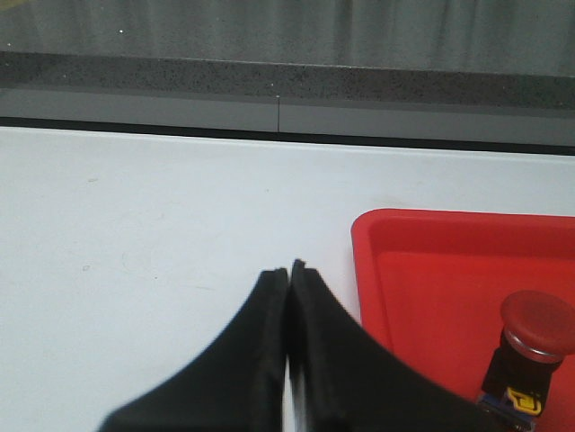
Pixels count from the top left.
the red tray at column 431, row 270 depth: 0.356m.
point column 303, row 82 range from camera: 0.503m.
point column 548, row 122 depth value: 0.520m.
further back: point column 207, row 250 or point column 216, row 381: Point column 207, row 250.
camera-to-point column 239, row 209 distance: 0.425m.
